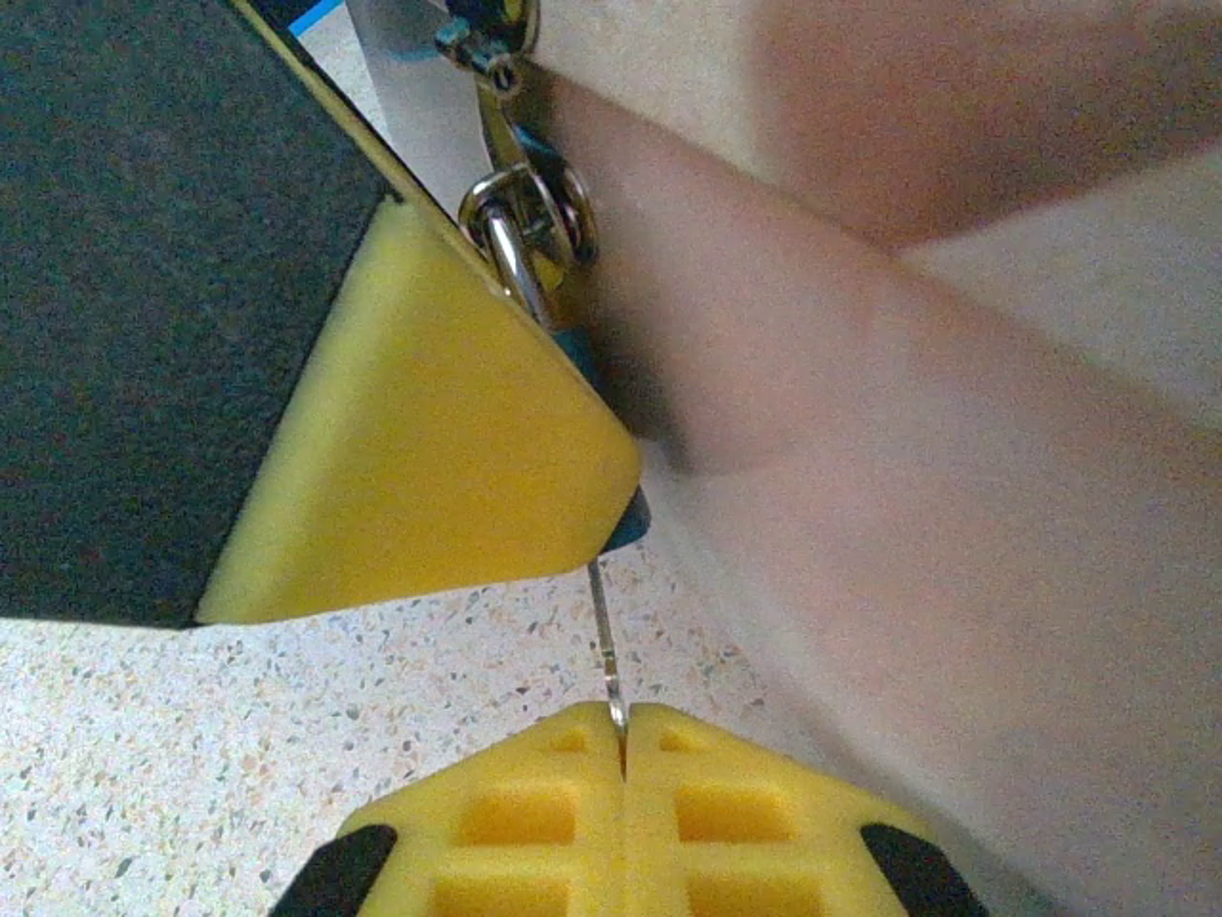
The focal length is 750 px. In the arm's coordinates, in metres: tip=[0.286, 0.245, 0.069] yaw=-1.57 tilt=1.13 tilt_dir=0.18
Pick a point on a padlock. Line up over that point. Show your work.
Padlock: pixel (506, 239)
Where the gripper would land: (624, 743)
Gap right in the image ~ 0.003 m
Gap up in the image ~ 0.045 m
Image right, in the arm's axes = (cos(yaw), sin(yaw)) = (cos(-1.57), sin(-1.57)) = (0.001, -1.000)
Image up, in the arm's axes = (-sin(yaw), cos(yaw)) = (1.000, 0.001)
Move = gap right * image right + gap up * image up = 0.003 * (0.001, -1.000) + 0.045 * (1.000, 0.001) = (0.045, -0.003) m
New position = tip + move = (0.286, 0.245) + (0.045, -0.003) = (0.331, 0.242) m
Length of the move = sqrt(0.045**2 + (-0.003)**2) = 0.045 m
Already lined up (within 0.02 m)? 0.045 >= 0.02, so no
